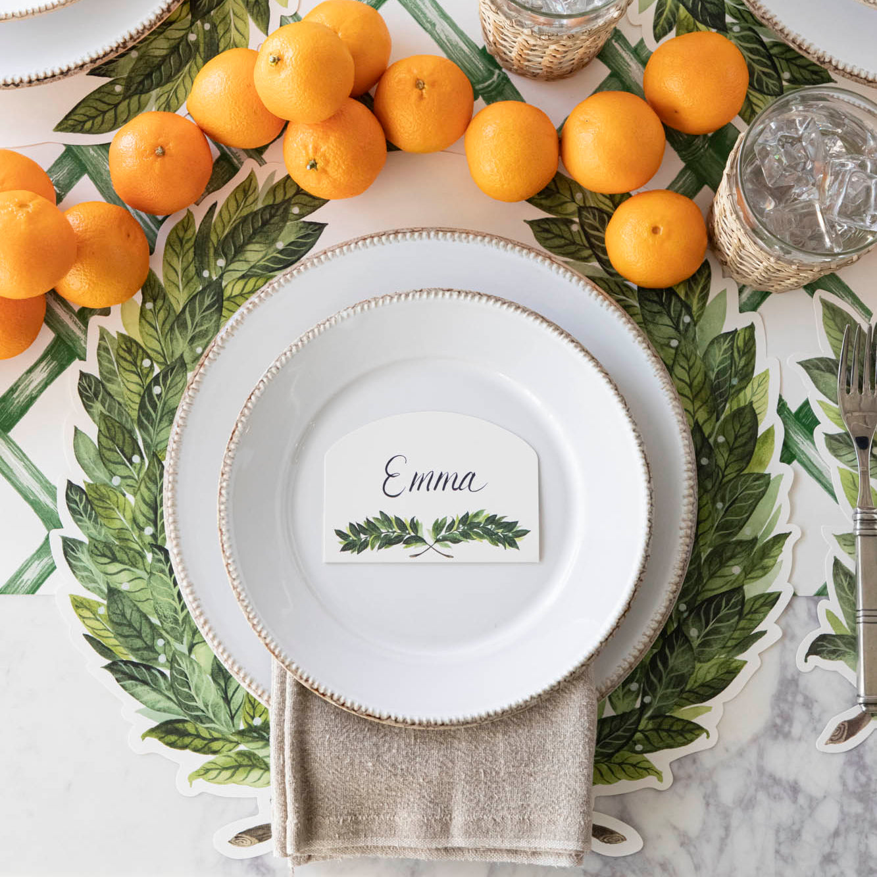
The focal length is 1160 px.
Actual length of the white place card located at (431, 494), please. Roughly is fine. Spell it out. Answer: Eleven centimetres.
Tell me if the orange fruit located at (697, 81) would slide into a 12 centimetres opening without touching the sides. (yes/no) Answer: Yes.
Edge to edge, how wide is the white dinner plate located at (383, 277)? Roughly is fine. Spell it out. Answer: Twenty-six centimetres.
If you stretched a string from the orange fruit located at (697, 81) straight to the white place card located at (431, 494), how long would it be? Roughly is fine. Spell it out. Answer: Twenty-five centimetres.
